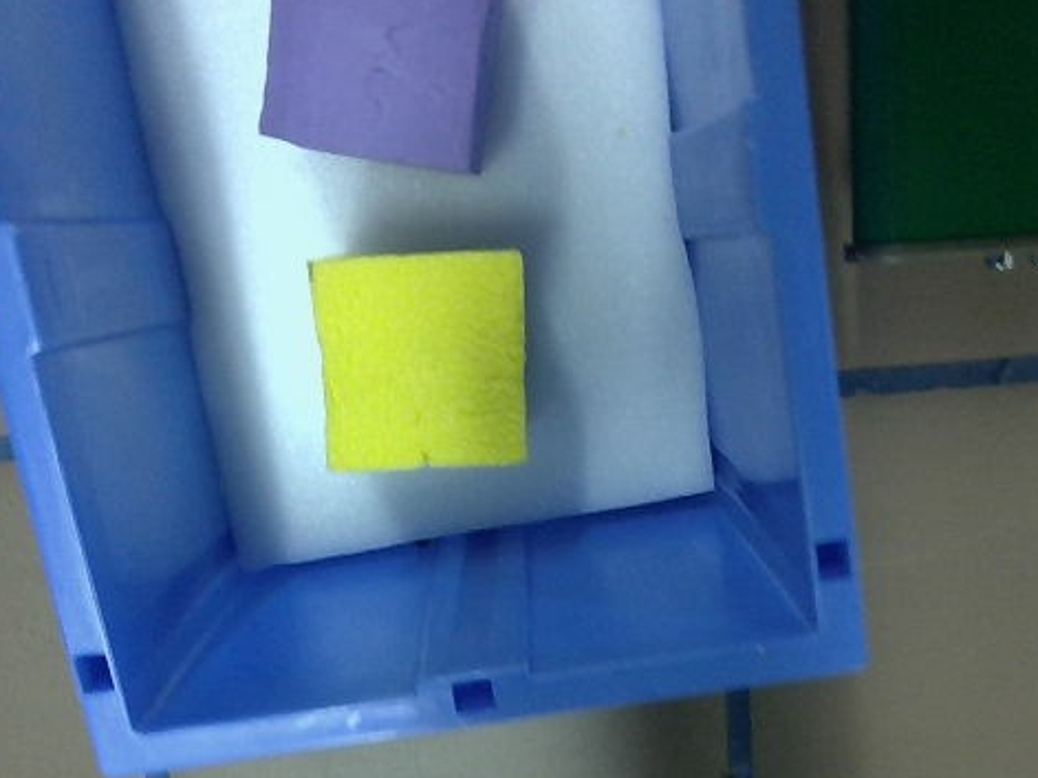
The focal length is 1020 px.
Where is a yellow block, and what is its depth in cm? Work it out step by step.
Location: (422, 360)
Opposite edges: (415, 255), (425, 466)
Apparent size = sqrt((425 - 415)^2 + (466 - 255)^2) = 211 px
Real size ≈ 6.3 cm
Depth = focal length * real size / apparent size = 1020 * 6.3 / 211 = 30.5 cm
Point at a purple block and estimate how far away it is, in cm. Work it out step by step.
Location: (382, 56)
Opposite edges: (268, 47), (488, 65)
Apparent size = sqrt((488 - 268)^2 + (65 - 47)^2) = 221 px
Real size ≈ 6.5 cm
Depth = focal length * real size / apparent size = 1020 * 6.5 / 221 = 30.0 cm
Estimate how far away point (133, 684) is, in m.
0.281
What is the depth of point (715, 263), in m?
0.308
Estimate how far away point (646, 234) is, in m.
0.340
